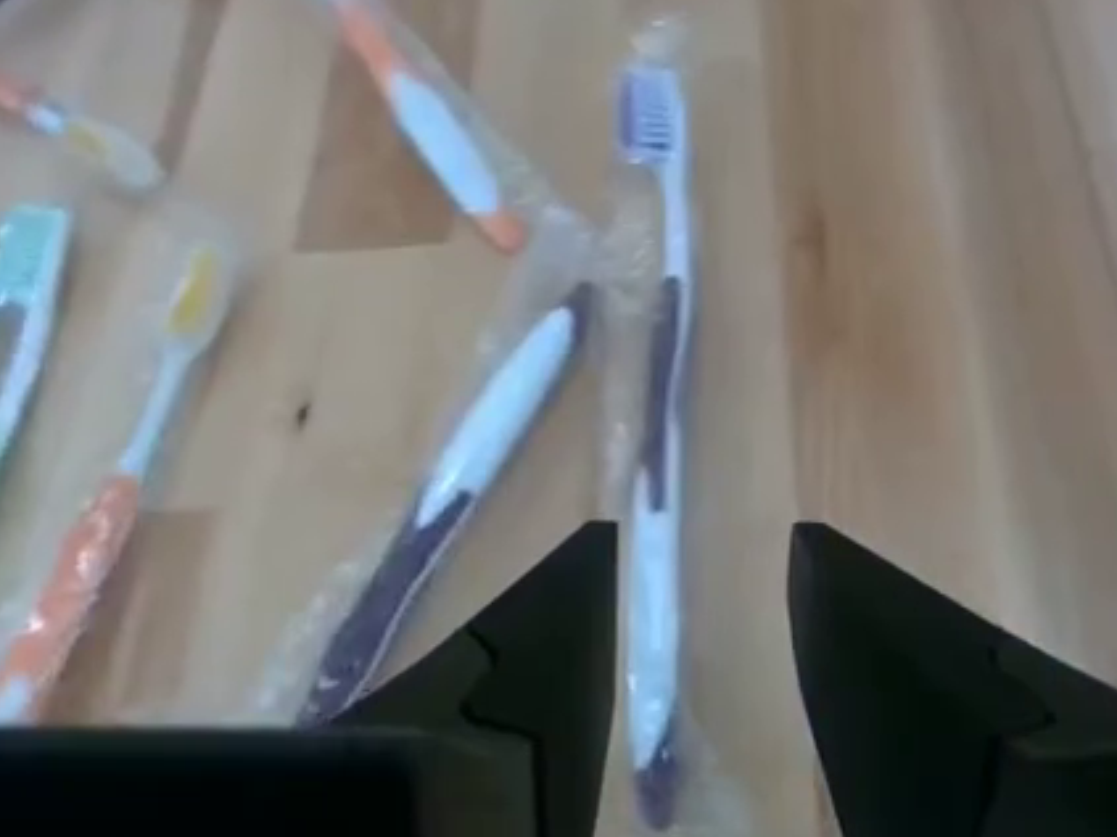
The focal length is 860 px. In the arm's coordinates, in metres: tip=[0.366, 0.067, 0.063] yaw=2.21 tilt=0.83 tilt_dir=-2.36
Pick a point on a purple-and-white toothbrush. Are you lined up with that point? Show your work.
Purple-and-white toothbrush: at (664, 381)
Going straight down, the gripper lands at: (730, 661)
Error right in the picture ≈ -0.011 m
Error up in the picture ≈ 0.063 m
Picture right, in the arm's axes = (cos(yaw), sin(yaw)) = (cos(2.21), sin(2.21)) = (-0.597, 0.803)
Picture up, in the arm's axes = (-sin(yaw), cos(yaw)) = (-0.803, -0.597)
Move = error right × picture right + error up × picture up = -0.011 × (-0.597, 0.803) + 0.063 × (-0.803, -0.597) = (-0.044, -0.046) m
Target = tip + move = (0.366, 0.067) + (-0.044, -0.046) = (0.322, 0.021) m
Length of the move = √((-0.044)² + (-0.046)²) = 0.064 m
Lined up (within 0.02 m)? 0.064 ≥ 0.02, so no
